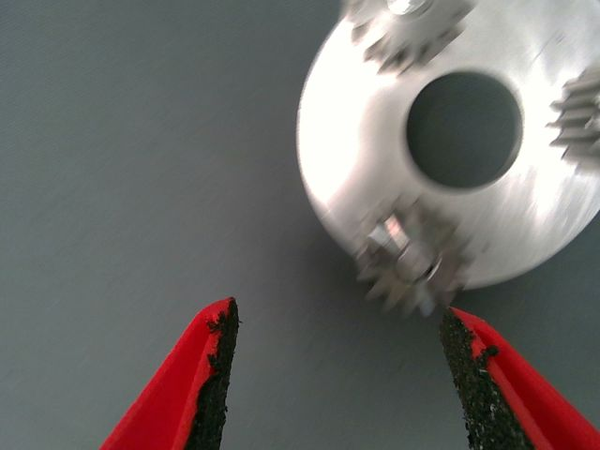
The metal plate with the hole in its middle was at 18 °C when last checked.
<question>Tell me the distance from the camera to the point at <525, 90>. In inches, please.</question>
<answer>approximately 5.5in</answer>
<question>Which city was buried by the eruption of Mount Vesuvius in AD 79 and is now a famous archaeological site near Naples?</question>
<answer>Pompeii</answer>
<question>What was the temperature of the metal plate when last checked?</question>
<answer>18 °C</answer>
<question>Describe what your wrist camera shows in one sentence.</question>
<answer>A shiny metal disc with a round hole in its middle and small toothed gears on it lies on a dark grey surface, with two red and black gripper fingers in the foreground.</answer>
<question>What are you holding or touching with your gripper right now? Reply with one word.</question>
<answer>Nothing</answer>
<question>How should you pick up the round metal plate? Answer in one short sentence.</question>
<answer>Grip it gently by its rim, keeping clear of the toothed gears, and lift it level.</answer>
<question>Quick one: depth of the point at <546, 191>? In inches, please.</question>
<answer>approximately 5.7in</answer>
<question>Camera-to-spot at <386, 234> range? In inches, please.</question>
<answer>approximately 5.9in</answer>
